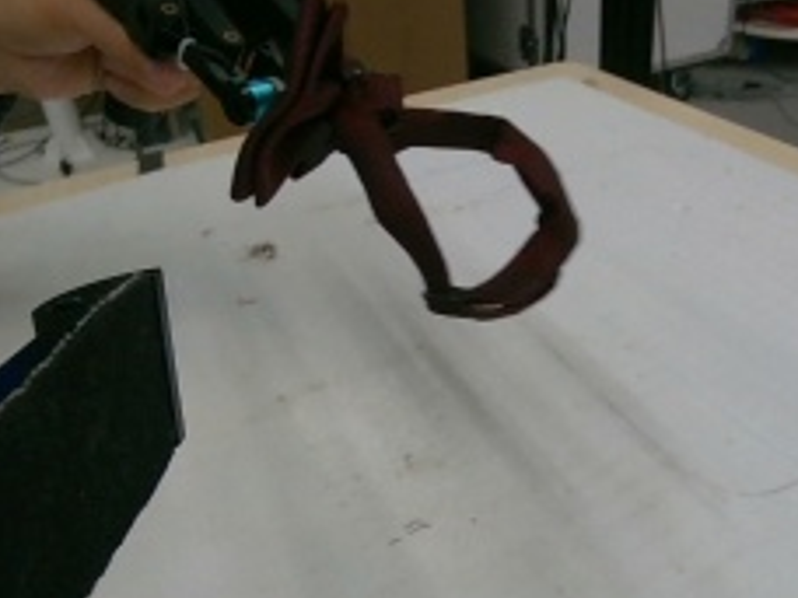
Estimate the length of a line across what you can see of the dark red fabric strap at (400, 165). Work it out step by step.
Physical size ≈ 9.7 cm
Opposite edges: (283, 99), (565, 260)
Size in pixels = √((565 - 283)² + (260 - 99)²) = 325 px
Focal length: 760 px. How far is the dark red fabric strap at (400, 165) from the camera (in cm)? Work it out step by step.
Depth = focal length × physical size / size in pixels = 760 × 9.7 / 325 = 22.7 cm
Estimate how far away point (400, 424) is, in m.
0.327
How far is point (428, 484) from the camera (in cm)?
29.7
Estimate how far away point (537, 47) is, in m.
2.318
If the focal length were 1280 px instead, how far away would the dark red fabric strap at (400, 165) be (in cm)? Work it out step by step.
Depth = focal length × physical size / size in pixels = 1280 × 9.7 / 325 = 38.2 cm
